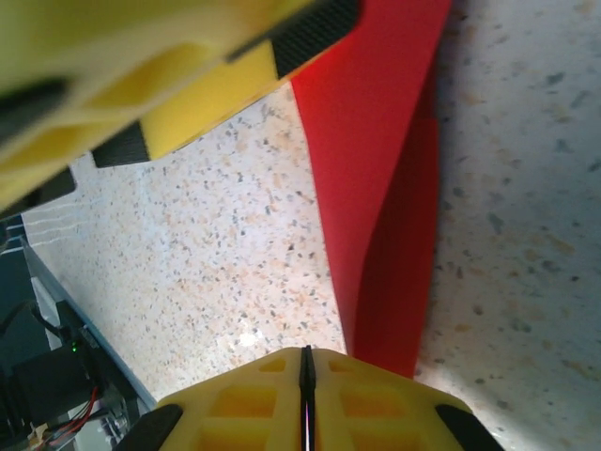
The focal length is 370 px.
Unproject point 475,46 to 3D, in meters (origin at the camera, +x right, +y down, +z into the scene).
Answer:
(0.033, -0.035, 0.070)

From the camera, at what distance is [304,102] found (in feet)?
0.323

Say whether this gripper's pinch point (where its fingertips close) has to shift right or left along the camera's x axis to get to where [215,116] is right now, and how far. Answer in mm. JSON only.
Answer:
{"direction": "left", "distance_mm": 23}

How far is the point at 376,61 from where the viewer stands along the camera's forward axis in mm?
81

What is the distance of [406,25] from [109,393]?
1.306 ft

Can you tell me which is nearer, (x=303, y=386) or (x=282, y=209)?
(x=303, y=386)

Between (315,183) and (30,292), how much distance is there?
69.1 centimetres

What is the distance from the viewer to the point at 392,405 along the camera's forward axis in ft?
0.220

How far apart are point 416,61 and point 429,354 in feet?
0.233

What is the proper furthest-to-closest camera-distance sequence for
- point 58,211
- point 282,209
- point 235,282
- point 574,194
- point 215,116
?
point 58,211, point 235,282, point 282,209, point 215,116, point 574,194

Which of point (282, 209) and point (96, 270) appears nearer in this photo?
point (282, 209)

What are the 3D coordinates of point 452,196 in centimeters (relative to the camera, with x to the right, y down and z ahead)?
(3.3, -0.7, 8.1)

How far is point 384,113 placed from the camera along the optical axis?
0.083m

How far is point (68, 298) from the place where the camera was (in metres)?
0.430

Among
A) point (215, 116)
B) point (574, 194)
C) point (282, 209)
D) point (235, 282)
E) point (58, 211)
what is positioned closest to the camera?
point (574, 194)

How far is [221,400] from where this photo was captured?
0.067m

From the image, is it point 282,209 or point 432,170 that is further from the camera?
point 282,209

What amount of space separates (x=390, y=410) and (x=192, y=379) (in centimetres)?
17.6

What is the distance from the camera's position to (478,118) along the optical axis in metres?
0.073

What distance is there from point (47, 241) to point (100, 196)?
246 millimetres

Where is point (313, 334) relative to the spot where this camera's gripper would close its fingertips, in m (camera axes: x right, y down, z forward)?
(0.002, 0.001, 0.034)

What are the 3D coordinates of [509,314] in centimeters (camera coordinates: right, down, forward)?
(4.5, 1.8, 7.8)

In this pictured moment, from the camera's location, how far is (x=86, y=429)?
0.466m

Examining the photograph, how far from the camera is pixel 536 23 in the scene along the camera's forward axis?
0.063 m

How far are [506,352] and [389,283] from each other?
30mm

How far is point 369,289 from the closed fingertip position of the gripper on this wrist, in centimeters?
2.5

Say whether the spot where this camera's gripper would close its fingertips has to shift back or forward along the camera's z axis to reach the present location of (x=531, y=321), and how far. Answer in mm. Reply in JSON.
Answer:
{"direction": "back", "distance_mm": 17}
